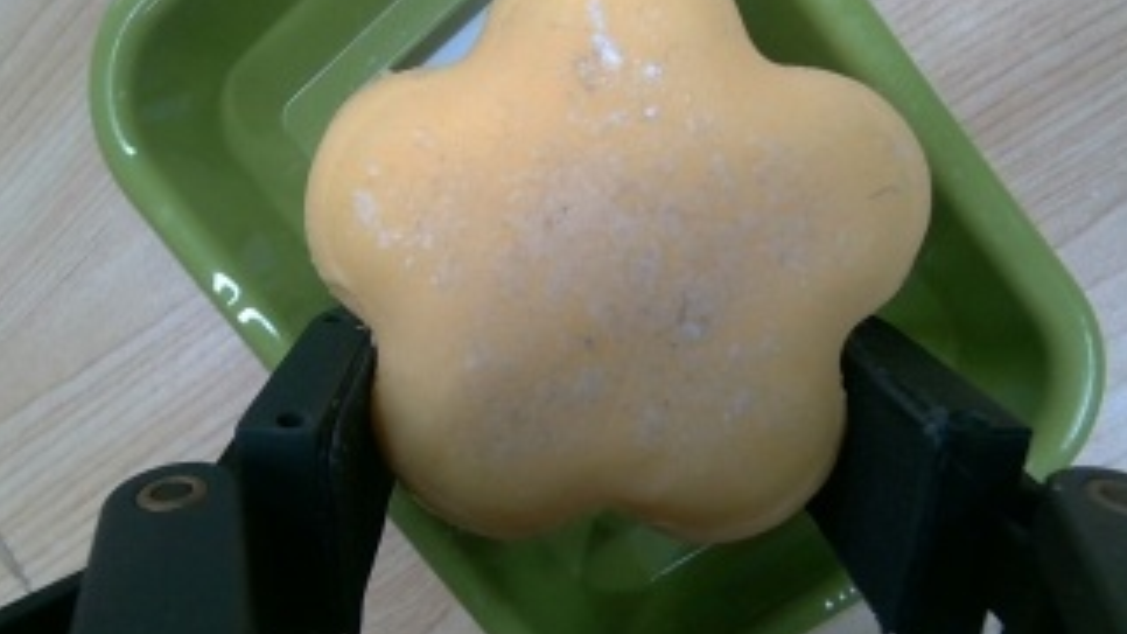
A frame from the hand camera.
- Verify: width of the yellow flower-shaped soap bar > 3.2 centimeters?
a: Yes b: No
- a: Yes
